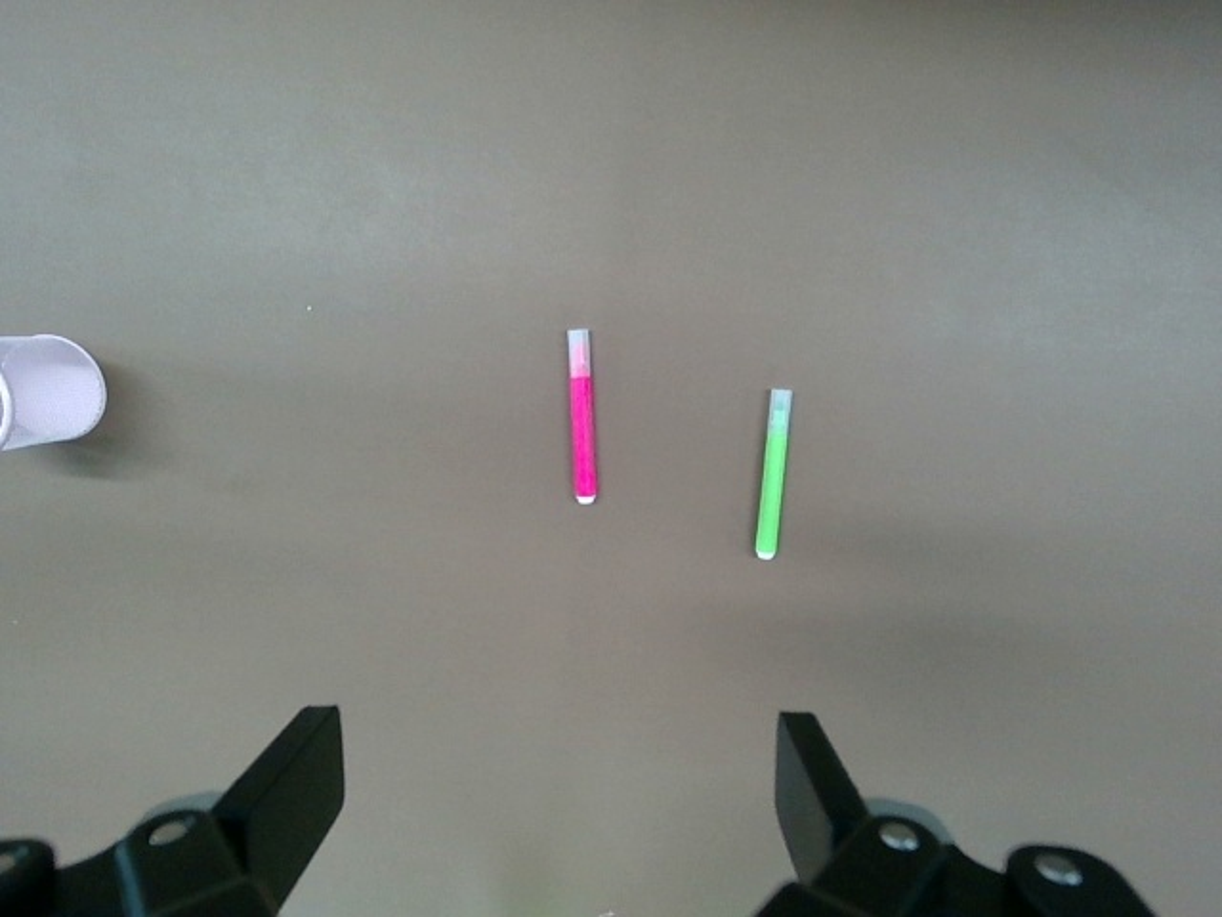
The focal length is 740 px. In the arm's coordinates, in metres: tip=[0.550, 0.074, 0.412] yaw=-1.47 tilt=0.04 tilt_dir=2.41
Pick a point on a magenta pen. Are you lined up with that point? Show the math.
Magenta pen: pixel (581, 415)
Spot straight below the gripper: (614, 461)
Gap right in the image ~ -0.023 m
Gap up in the image ~ 0.037 m
Image right, in the arm's axes = (cos(yaw), sin(yaw)) = (cos(-1.47), sin(-1.47)) = (0.101, -0.995)
Image up, in the arm's axes = (-sin(yaw), cos(yaw)) = (0.995, 0.101)
Move = gap right * image right + gap up * image up = -0.023 * (0.101, -0.995) + 0.037 * (0.995, 0.101) = (0.034, 0.027) m
Goal = tip + move = (0.550, 0.074) + (0.034, 0.027) = (0.584, 0.101) m
Length of the move = sqrt(0.034**2 + 0.027**2) = 0.043 m
Lined up (within 0.02 m)? 0.043 >= 0.02, so no
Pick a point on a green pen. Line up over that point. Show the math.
Green pen: pixel (768, 474)
Spot straight below the gripper: (614, 461)
Gap right in the image ~ 0.118 m
Gap up in the image ~ -0.010 m
Image right, in the arm's axes = (cos(yaw), sin(yaw)) = (cos(-1.47), sin(-1.47)) = (0.101, -0.995)
Image up, in the arm's axes = (-sin(yaw), cos(yaw)) = (0.995, 0.101)
Move = gap right * image right + gap up * image up = 0.118 * (0.101, -0.995) + (-0.010) * (0.995, 0.101) = (0.002, -0.118) m
Goal = tip + move = (0.550, 0.074) + (0.002, -0.118) = (0.552, -0.044) m
Length of the move = sqrt(0.002**2 + (-0.118)**2) = 0.118 m
Lined up to begin with (within 0.02 m)? 0.118 >= 0.02, so no
